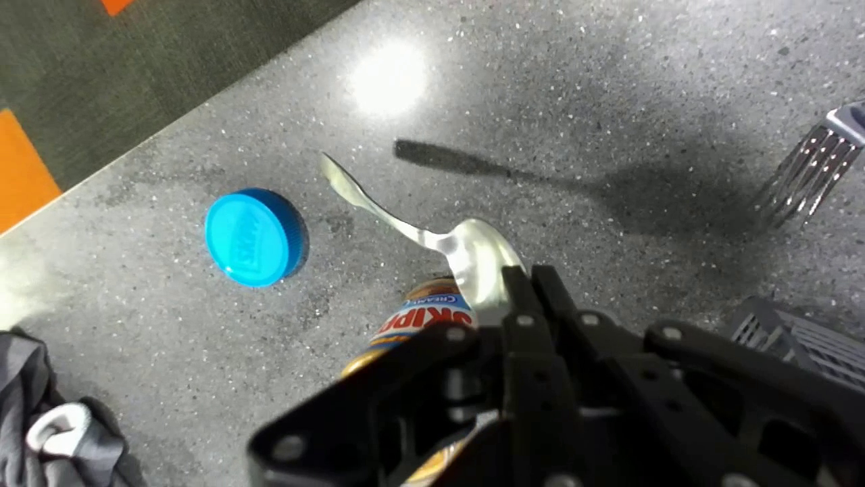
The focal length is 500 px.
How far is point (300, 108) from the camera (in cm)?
34.4
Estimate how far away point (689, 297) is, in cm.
30.4
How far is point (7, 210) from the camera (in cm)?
185.4
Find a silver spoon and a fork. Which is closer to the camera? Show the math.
Silver spoon: at (478, 252), depth ~ 19.6 cm
Fork: at (791, 195), depth ~ 27.0 cm
Comparison: 19.6 < 27.0
Closer to the camera: silver spoon
